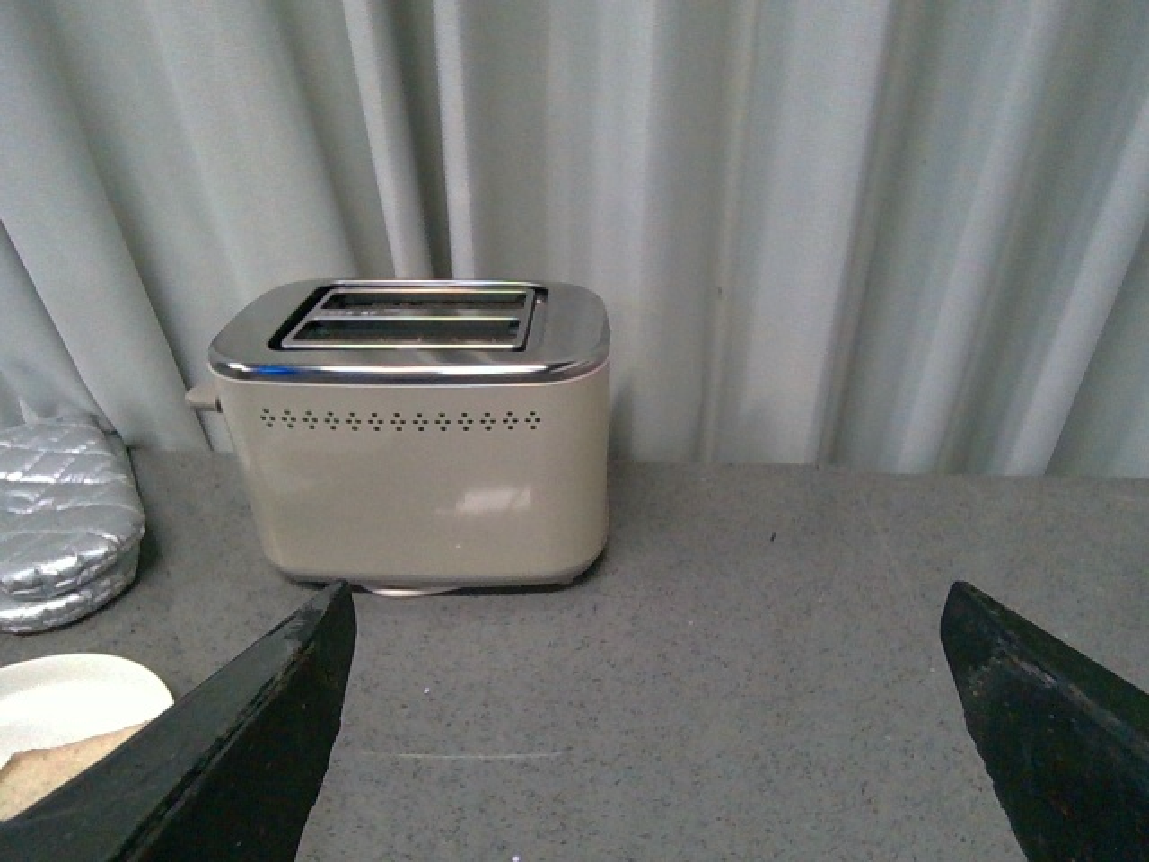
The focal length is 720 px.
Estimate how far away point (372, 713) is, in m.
0.423
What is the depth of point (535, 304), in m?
0.504
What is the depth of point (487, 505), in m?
0.464
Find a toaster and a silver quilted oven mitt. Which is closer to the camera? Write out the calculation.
Toaster: at (421, 422), depth ≈ 43.1 cm
Silver quilted oven mitt: at (69, 501), depth ≈ 54.9 cm
Comparison: 43.1 < 54.9
Answer: toaster
